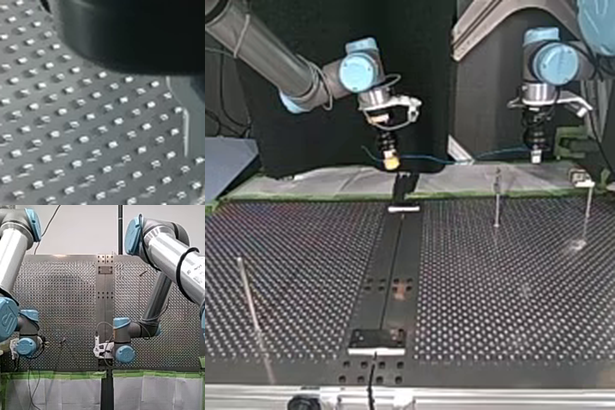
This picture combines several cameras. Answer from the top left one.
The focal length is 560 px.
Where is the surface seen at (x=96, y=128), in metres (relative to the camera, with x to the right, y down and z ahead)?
(-0.004, 0.018, 0.391)

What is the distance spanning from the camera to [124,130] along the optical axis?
1.276 ft

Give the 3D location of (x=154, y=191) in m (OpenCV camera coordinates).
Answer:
(0.033, 0.057, 0.360)

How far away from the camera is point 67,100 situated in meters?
0.404

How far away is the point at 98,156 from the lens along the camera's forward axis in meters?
0.376

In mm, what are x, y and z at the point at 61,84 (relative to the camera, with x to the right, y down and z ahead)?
(-29, -13, 413)

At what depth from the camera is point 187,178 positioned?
1.199ft

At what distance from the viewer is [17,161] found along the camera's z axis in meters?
0.372

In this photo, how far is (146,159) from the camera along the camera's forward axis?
0.374 metres

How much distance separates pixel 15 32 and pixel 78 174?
0.459ft

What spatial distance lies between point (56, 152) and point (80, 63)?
7.9 centimetres

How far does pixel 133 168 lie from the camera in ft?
1.213

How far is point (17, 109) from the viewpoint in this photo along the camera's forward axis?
398 mm

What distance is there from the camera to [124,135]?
390 millimetres
